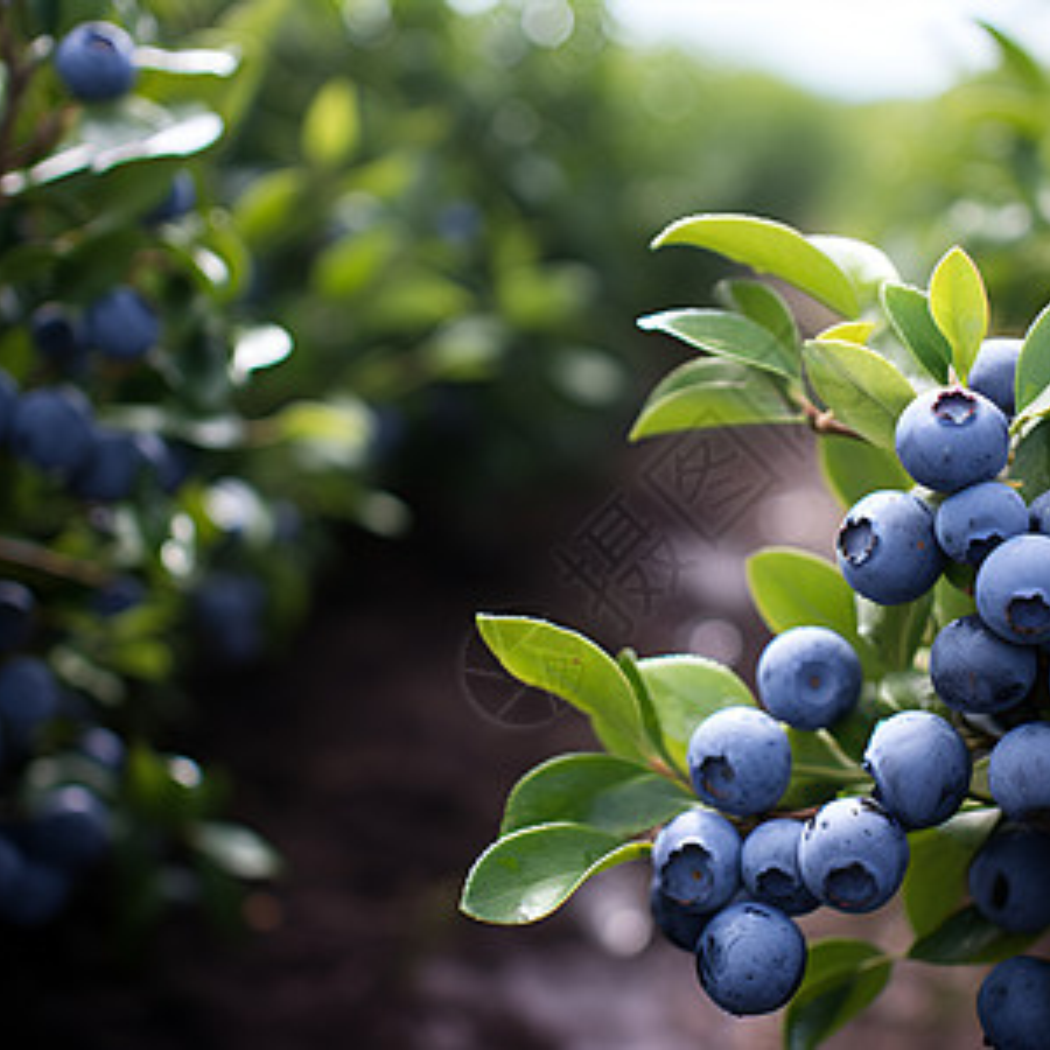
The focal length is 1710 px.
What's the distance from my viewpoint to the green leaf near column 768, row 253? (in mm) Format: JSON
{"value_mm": 240}
